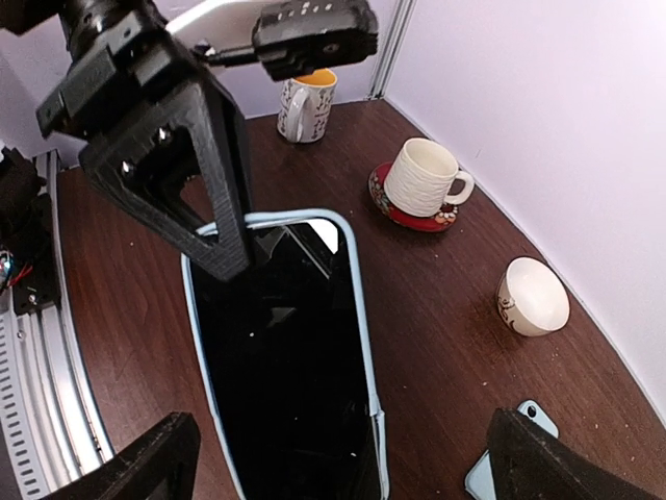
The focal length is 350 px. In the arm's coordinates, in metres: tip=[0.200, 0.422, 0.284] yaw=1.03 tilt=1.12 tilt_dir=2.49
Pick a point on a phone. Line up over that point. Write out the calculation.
Phone: at (281, 332)
Where the gripper would land: (312, 458)
Gap right in the image ≈ -0.019 m
Gap up in the image ≈ 0.048 m
Image right, in the arm's axes = (cos(yaw), sin(yaw)) = (cos(1.03), sin(1.03)) = (0.515, 0.857)
Image up, in the arm's axes = (-sin(yaw), cos(yaw)) = (-0.857, 0.515)
Move = gap right · image right + gap up · image up = -0.019 · (0.515, 0.857) + 0.048 · (-0.857, 0.515) = (-0.051, 0.008) m
Goal = tip + move = (0.200, 0.422) + (-0.051, 0.008) = (0.149, 0.430) m
Length of the move = √((-0.051)² + 0.008²) = 0.052 m
Lined up to begin with (within 0.02 m)? 0.052 ≥ 0.02, so no
